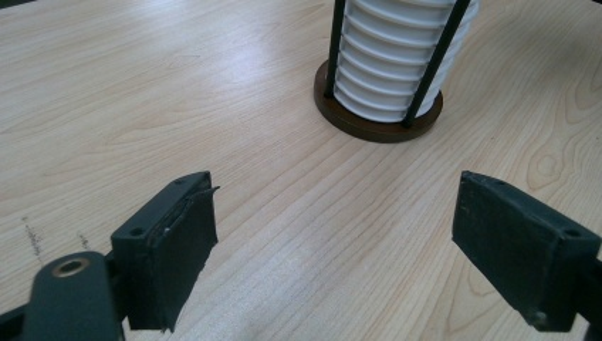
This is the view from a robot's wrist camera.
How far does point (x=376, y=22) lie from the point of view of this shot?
Looking through the camera, point (x=376, y=22) is about 17.8 centimeters away.
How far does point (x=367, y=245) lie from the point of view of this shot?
Looking through the camera, point (x=367, y=245) is about 18.3 centimeters away.
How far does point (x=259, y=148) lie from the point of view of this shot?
Looking through the camera, point (x=259, y=148) is about 22.2 centimeters away.
